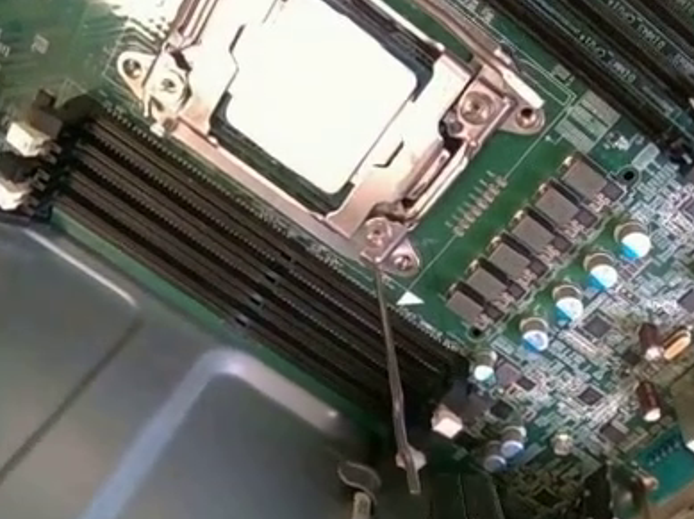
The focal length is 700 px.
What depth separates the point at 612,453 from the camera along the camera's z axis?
229mm

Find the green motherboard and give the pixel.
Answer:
[603,70]

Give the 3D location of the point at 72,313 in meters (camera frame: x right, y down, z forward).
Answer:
(-0.082, 0.016, 0.217)

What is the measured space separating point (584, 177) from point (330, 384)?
0.360 ft

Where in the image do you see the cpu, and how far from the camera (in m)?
[313,84], 0.187 m

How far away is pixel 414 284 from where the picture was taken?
0.22 m

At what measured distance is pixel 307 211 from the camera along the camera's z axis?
20.6cm

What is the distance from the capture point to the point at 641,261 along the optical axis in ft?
0.64

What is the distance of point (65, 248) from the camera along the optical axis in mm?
233

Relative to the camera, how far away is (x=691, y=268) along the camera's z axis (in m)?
0.19

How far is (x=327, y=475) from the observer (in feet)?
0.75

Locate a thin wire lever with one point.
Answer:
[395,378]

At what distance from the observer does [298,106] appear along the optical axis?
19.1 centimetres

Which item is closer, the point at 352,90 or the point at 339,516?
the point at 352,90

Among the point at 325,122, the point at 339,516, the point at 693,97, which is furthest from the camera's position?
the point at 339,516

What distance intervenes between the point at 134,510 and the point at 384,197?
106 millimetres

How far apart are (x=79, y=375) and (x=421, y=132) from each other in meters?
0.12

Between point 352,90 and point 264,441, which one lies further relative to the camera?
point 264,441

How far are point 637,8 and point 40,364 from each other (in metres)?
0.18

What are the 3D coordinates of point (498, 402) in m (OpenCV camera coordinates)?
(0.051, 0.048, 0.229)
